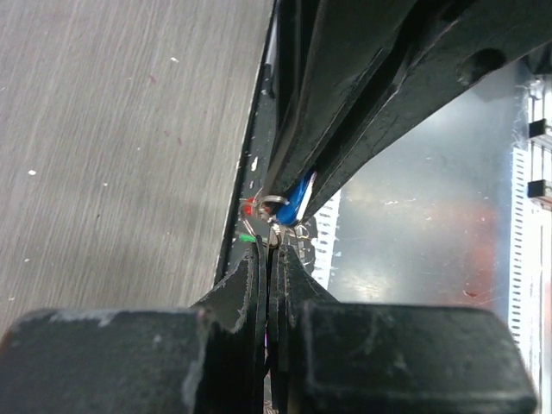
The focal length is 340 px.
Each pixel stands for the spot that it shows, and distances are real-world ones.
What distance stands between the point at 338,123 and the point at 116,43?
0.352 meters

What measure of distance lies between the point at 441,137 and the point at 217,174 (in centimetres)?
35.4

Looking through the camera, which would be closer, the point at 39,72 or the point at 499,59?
the point at 499,59

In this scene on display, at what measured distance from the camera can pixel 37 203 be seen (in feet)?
1.014

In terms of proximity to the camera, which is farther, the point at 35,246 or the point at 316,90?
the point at 35,246

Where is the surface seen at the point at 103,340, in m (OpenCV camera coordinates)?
(-0.016, 0.012, 0.031)

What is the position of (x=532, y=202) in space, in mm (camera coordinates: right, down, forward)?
(448, -12, 586)

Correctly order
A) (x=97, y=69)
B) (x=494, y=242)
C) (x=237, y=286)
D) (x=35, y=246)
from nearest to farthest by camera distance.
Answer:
1. (x=237, y=286)
2. (x=35, y=246)
3. (x=97, y=69)
4. (x=494, y=242)

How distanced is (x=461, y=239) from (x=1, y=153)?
576mm

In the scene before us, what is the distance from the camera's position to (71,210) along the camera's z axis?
0.319 meters

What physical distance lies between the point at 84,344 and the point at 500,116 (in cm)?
70.4

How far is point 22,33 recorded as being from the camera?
1.053ft

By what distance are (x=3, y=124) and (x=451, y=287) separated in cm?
57.0

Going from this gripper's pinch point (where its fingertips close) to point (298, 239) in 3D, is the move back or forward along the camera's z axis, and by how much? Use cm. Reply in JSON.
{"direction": "forward", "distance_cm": 24.2}

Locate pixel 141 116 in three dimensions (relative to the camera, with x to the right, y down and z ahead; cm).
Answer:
(-14.2, -9.7, 35.4)

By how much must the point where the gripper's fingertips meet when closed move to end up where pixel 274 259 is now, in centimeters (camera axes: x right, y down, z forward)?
(0.3, -0.1, -3.1)

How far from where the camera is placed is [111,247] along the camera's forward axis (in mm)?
329

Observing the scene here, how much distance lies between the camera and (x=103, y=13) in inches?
13.83

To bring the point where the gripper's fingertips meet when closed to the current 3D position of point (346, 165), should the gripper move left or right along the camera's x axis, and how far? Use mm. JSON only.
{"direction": "right", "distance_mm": 25}

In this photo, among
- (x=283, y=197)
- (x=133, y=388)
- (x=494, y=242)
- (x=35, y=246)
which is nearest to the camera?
(x=133, y=388)

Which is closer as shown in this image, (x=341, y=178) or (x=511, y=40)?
(x=511, y=40)

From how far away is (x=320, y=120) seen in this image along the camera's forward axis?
0.309ft

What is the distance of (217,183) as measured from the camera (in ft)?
1.239

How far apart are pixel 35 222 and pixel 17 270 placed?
1.73 inches

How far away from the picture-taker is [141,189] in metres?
0.345

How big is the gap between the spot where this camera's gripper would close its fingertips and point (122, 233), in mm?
238

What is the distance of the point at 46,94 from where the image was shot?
322 mm
